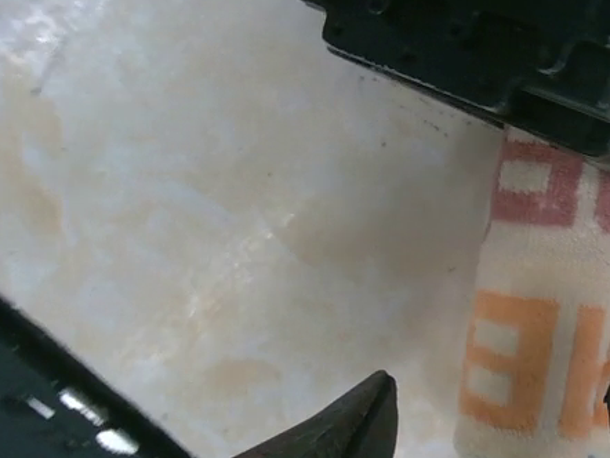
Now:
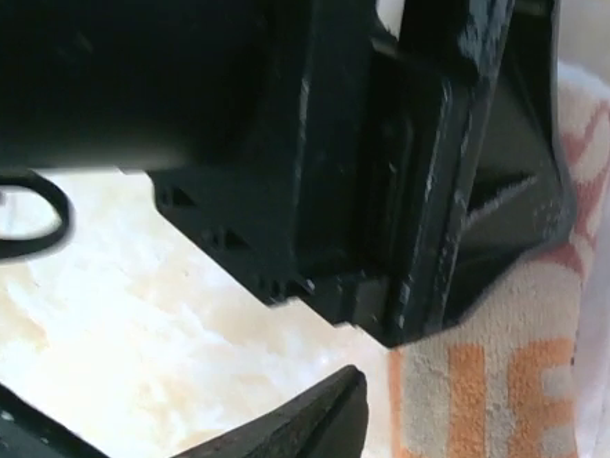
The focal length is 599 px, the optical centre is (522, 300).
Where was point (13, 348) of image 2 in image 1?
[2, 222]
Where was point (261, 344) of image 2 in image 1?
[337, 267]
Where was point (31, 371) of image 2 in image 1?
[20, 256]
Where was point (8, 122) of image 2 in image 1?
moved
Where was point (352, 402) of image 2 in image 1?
on the gripper
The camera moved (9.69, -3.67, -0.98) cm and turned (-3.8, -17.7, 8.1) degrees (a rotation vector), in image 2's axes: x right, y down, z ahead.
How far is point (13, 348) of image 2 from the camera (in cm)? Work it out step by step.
In image 1: (2, 222)
Lens distortion: too large to triangulate
Depth by eye ~ 22.5 cm
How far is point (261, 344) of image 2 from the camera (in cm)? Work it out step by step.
In image 1: (337, 267)
Lens distortion: small
With the camera's turn undone = (337, 267) rotated by (3.8, 17.7, -8.1) degrees = (521, 242)
Disparity in x = 521 - 261 = 260 px
Pixels from centre = 521 - 522 = -1 px
Depth = (focal length * move right - pixels from centre * move ahead) / disparity = (599 * 9.69 - (-1) * (-0.98)) / 260 = (5804.31 - 0.98) / 260 = 5803.33 / 260 = 22.3 cm
